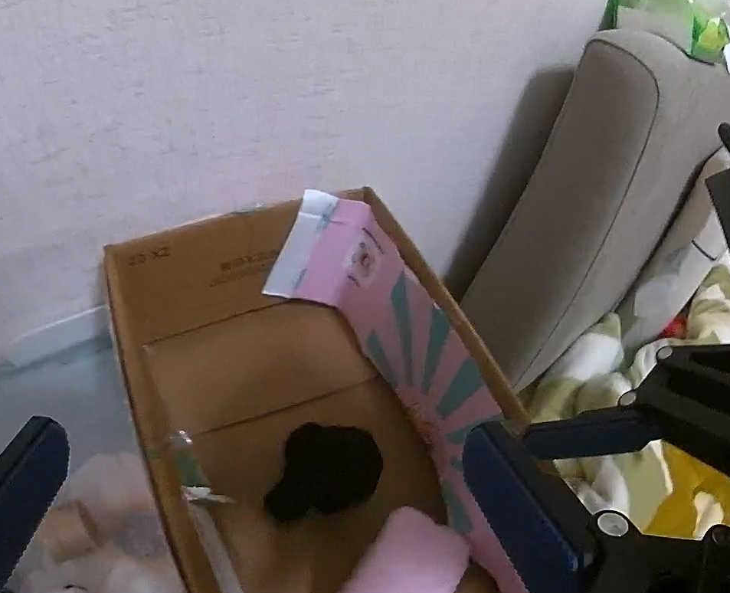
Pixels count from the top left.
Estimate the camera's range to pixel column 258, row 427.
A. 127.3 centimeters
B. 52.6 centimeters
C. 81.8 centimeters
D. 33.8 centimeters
D
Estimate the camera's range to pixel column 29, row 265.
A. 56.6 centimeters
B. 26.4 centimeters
B
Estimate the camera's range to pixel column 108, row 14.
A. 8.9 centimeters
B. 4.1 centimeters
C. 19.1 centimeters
C
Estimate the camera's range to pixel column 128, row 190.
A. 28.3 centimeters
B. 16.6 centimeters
A
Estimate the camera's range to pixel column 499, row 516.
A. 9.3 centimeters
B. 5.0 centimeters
A
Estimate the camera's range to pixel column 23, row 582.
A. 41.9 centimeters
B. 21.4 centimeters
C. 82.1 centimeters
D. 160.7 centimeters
B
